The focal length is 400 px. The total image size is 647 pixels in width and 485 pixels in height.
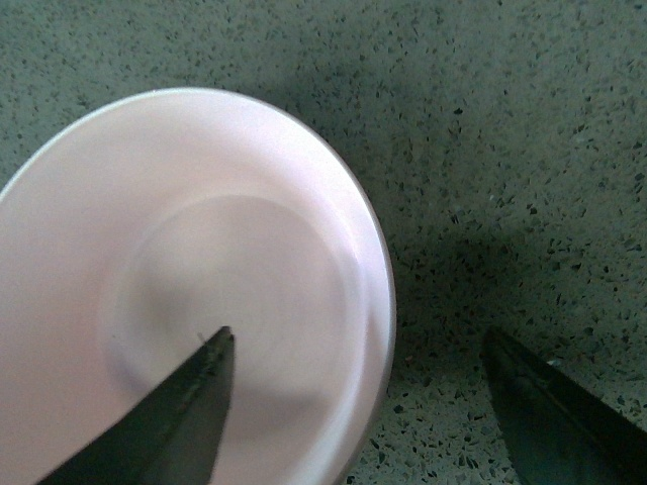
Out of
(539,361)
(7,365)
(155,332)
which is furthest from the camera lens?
(155,332)

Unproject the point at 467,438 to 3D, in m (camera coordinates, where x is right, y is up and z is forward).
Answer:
(0.042, -0.056, 0.117)

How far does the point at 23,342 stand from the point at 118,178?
0.057 metres

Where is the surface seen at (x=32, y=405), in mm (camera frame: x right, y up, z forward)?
(-85, -46, 117)

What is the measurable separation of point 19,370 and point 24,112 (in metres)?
0.124

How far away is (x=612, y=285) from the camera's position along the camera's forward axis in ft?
0.387

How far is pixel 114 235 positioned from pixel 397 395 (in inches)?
4.28

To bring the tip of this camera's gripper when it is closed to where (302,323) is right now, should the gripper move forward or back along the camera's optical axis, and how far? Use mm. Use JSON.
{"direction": "forward", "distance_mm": 31}

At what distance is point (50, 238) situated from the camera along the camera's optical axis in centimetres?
12.2

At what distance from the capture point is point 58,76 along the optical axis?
181 mm

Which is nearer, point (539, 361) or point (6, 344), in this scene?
point (539, 361)

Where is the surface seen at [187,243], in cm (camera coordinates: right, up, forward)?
(-5.0, 0.2, 14.6)

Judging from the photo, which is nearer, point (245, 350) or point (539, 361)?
point (539, 361)

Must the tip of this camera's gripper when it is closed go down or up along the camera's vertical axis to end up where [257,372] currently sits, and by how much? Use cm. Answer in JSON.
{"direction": "down", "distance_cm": 1.8}

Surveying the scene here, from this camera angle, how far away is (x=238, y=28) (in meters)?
0.167

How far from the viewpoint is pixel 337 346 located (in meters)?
0.128

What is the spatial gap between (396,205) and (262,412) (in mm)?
80

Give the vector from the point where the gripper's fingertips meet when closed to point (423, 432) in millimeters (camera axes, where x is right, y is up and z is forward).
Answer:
(22, -33, 19)

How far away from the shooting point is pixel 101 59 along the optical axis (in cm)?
17.8

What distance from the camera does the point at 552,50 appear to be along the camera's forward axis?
0.454 ft

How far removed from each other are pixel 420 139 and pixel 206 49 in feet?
0.323

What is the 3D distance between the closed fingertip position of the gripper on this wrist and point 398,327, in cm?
3.1

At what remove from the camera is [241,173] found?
135 millimetres

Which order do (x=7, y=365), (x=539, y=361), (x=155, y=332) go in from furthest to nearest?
(x=155, y=332), (x=7, y=365), (x=539, y=361)

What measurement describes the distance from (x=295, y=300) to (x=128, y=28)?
14.7 cm

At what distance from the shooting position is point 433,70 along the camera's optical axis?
5.71 inches

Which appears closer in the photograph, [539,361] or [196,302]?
[539,361]
